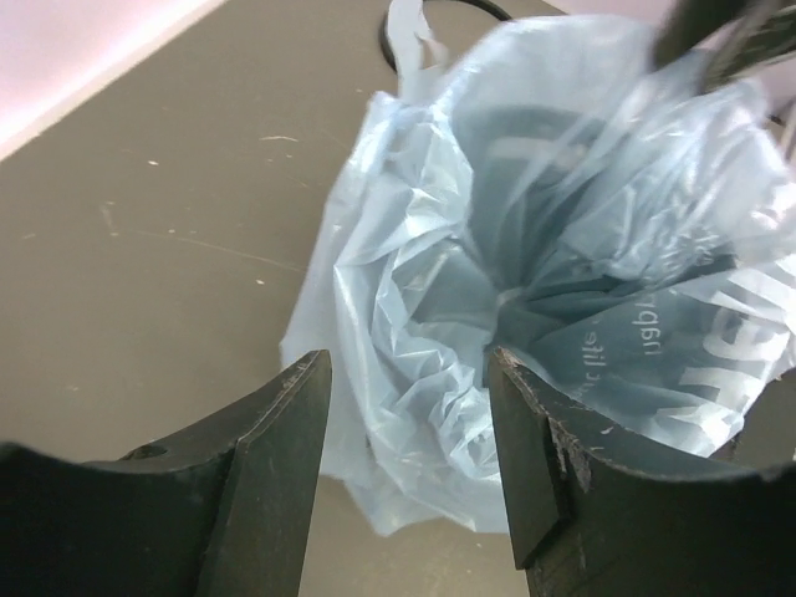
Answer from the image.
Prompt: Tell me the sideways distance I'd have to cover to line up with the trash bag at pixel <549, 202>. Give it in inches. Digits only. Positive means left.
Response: -3.5

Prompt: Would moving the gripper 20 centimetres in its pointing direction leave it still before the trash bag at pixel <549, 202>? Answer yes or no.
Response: no

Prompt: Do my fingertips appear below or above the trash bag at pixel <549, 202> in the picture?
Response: below

